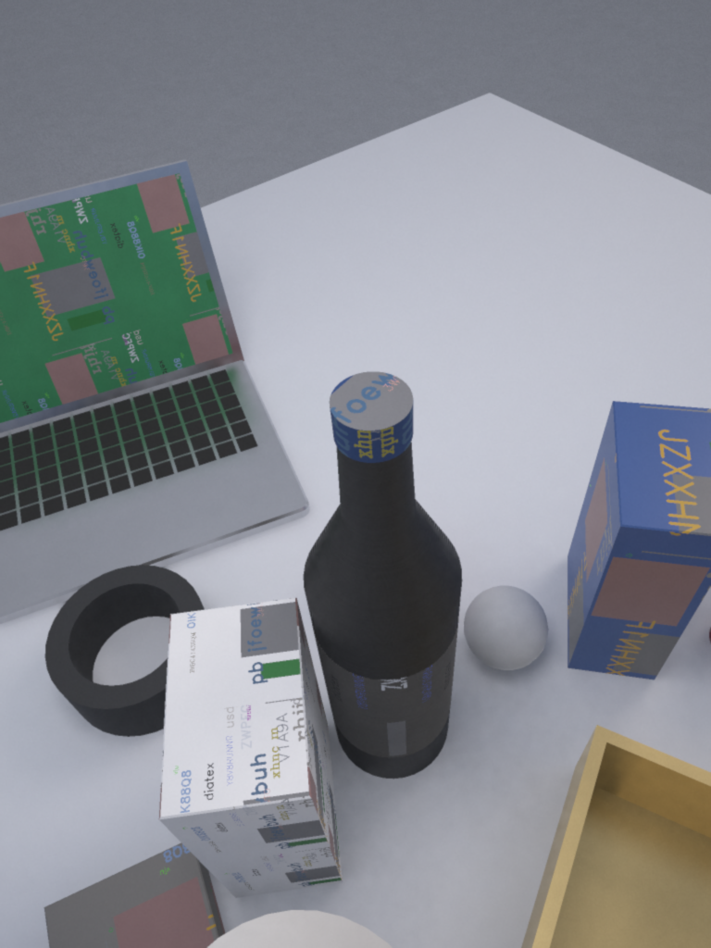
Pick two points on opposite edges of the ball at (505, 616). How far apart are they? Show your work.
Physical span: about 5.4 cm
Opposite edges: (505, 586), (505, 669)
Span in pixels = 669 - 586 = 83 px
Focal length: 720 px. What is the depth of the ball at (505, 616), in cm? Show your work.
Depth = focal length * physical span / span in pixels = 720 * 5.4 / 83 = 46.8 cm
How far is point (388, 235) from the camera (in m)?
0.86
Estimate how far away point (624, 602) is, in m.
0.43
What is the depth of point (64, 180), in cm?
230.0
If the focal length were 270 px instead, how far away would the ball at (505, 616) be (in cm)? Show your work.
Depth = focal length * physical span / span in pixels = 270 * 5.4 / 83 = 17.6 cm
